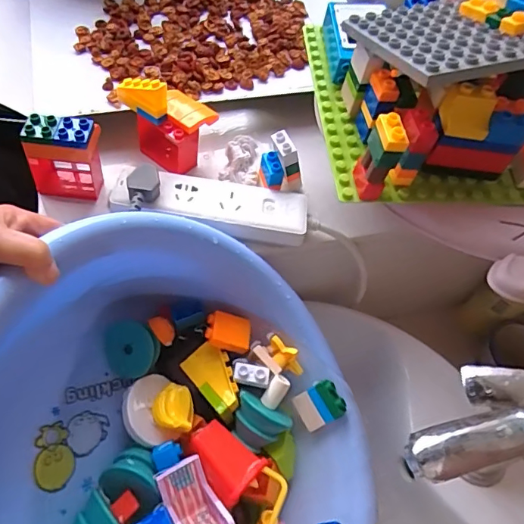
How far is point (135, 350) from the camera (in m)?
0.455
